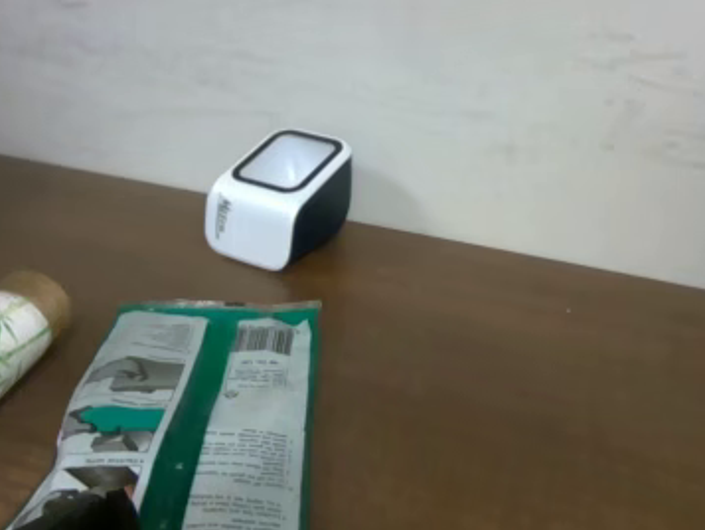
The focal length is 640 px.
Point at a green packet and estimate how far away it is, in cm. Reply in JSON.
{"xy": [188, 420], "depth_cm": 33.8}
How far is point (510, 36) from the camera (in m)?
0.541
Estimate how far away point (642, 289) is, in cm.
58.7
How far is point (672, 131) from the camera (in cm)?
54.3
